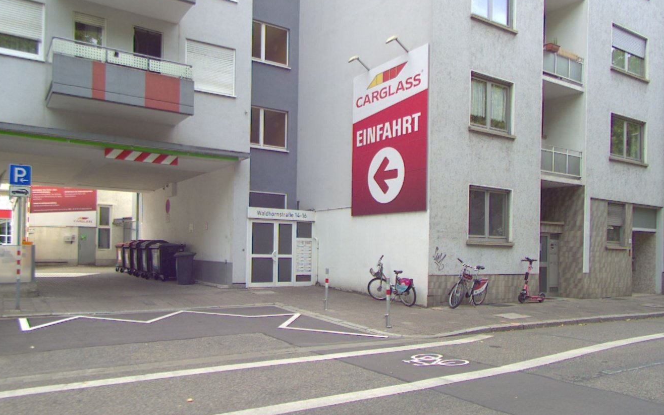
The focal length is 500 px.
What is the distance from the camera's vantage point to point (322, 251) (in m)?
16.2

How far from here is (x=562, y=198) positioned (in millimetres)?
17170

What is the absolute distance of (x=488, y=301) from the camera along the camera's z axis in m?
13.1

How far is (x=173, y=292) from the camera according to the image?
1297 centimetres

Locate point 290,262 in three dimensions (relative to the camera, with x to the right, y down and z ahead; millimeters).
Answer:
(-1382, 1759, 16265)

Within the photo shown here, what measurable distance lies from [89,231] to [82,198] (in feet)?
5.88

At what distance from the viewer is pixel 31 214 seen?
2491cm

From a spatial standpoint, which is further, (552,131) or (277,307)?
(552,131)

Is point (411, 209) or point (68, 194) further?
point (68, 194)

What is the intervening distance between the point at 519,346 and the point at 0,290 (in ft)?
37.5

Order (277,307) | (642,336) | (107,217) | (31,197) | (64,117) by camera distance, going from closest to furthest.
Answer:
1. (642,336)
2. (277,307)
3. (64,117)
4. (31,197)
5. (107,217)

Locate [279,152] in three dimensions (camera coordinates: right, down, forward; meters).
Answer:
(-1.89, -1.83, 17.52)

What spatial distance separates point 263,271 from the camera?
51.1 feet

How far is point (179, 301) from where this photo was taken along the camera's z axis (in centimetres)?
1160

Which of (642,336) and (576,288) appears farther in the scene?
(576,288)

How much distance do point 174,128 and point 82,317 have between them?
6.60 m

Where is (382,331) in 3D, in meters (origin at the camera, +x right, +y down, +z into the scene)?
(0.90, 2.17, 9.06)

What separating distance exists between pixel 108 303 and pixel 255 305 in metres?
3.37

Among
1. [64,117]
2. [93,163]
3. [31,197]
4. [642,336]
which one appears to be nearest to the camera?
[642,336]

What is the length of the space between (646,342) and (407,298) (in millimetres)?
5036

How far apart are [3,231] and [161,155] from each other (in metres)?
40.5

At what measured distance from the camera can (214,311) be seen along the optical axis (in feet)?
33.7

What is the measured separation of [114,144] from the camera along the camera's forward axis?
42.2 ft
